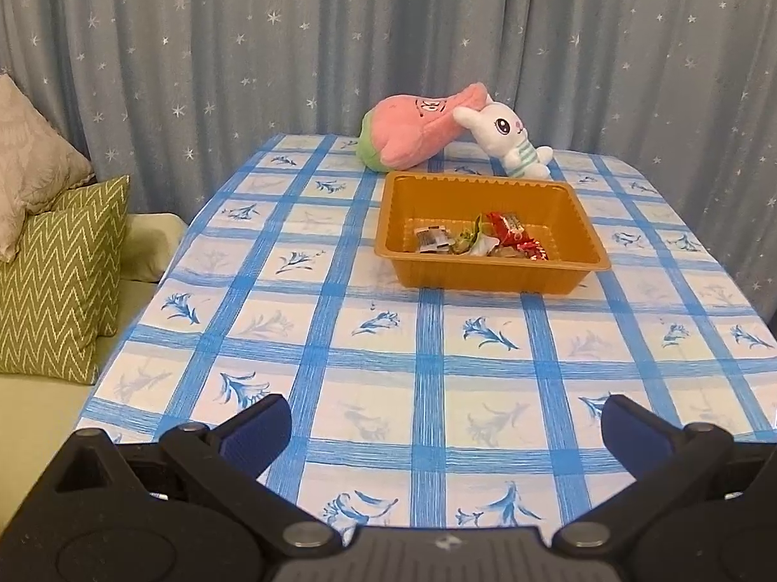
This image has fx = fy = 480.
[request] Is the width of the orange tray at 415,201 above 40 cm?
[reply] No
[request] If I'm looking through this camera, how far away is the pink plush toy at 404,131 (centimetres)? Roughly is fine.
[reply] Approximately 75 cm
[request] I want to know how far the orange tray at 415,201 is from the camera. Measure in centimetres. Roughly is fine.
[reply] Approximately 67 cm
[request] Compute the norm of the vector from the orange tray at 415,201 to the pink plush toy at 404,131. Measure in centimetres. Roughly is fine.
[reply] Approximately 15 cm
